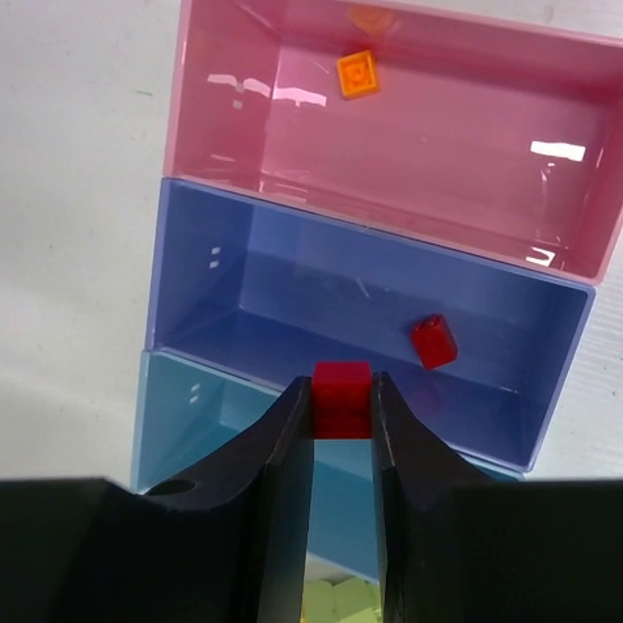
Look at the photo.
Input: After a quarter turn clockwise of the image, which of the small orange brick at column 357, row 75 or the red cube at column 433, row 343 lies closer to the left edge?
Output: the red cube
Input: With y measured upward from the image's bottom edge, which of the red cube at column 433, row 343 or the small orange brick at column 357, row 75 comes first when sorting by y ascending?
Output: the red cube
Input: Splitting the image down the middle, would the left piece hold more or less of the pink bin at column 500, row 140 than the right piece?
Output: less
